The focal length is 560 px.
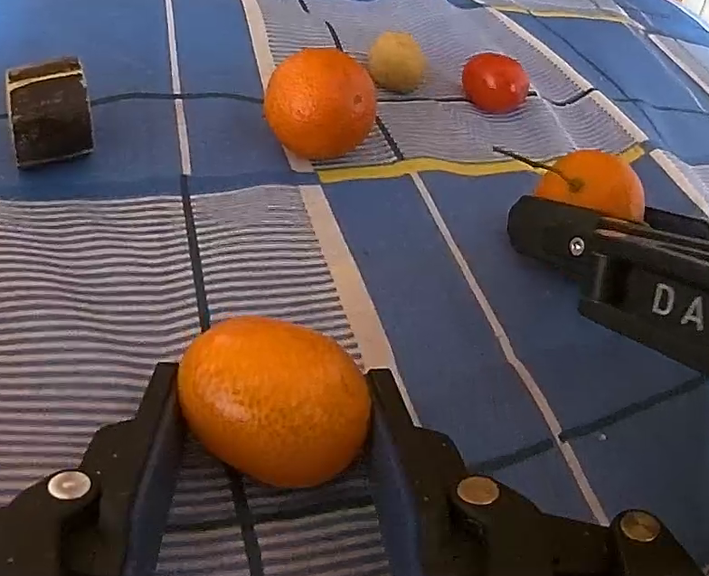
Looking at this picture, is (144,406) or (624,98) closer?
(144,406)

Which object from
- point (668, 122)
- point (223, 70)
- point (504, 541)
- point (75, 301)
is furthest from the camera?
point (668, 122)

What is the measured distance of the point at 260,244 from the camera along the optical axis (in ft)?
0.521

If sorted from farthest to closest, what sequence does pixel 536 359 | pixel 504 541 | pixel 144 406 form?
pixel 536 359
pixel 144 406
pixel 504 541

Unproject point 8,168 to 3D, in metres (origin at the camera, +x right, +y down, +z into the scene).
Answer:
(-0.113, -0.038, 0.155)

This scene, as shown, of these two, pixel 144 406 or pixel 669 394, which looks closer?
pixel 144 406

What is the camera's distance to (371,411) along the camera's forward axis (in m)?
0.111

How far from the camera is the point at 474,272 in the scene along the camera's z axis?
16.9 centimetres

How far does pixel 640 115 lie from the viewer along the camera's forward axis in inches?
10.85

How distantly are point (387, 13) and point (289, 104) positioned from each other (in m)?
0.150

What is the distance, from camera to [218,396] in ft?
0.327

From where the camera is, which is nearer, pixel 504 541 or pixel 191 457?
pixel 504 541

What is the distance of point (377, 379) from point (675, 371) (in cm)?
10.6

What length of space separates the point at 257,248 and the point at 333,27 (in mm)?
154

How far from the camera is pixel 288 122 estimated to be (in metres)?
0.174

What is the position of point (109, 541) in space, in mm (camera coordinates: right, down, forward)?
(-34, 38, 69)

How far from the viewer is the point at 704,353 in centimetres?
8.5

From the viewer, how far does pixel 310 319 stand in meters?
0.145

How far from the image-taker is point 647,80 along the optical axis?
0.314 meters

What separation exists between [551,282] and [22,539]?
160 mm

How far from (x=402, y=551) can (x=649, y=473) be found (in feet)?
0.292

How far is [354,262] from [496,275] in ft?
0.149

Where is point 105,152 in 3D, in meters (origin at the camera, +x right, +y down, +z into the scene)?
(-0.083, -0.045, 0.170)
